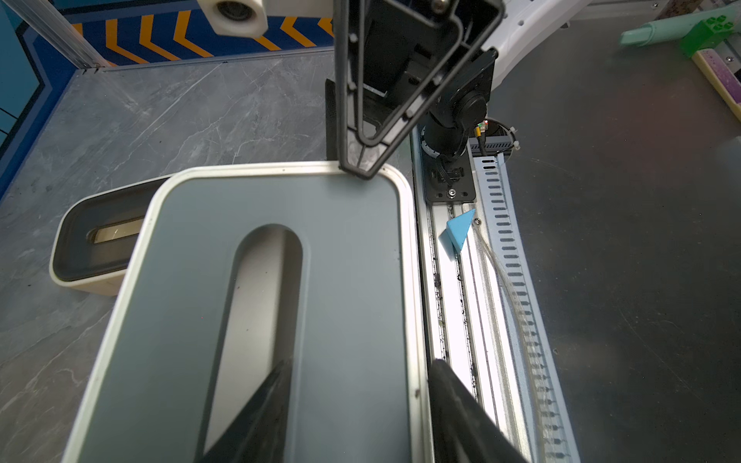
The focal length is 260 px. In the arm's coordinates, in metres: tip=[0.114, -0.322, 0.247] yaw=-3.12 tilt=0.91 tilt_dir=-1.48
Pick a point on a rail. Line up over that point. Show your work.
Rail: at (453, 305)
Going straight down, the gripper lands at: (363, 374)
Error right in the image ~ 0.092 m
Error up in the image ~ 0.060 m
Image right, in the arm's axes = (cos(yaw), sin(yaw)) = (cos(-3.12), sin(-3.12)) = (-1.000, -0.022)
Image up, in the arm's axes = (-sin(yaw), cos(yaw)) = (0.022, -1.000)
Move = error right * image right + error up * image up = 0.092 * (-1.000, -0.022) + 0.060 * (0.022, -1.000) = (-0.091, -0.062) m
Target = tip + move = (0.114, -0.322) + (-0.091, -0.062) = (0.023, -0.384) m
Distance to move = sqrt((-0.091)**2 + (-0.062)**2) = 0.110 m
Already lined up (within 0.02 m)? 0.110 >= 0.02, so no
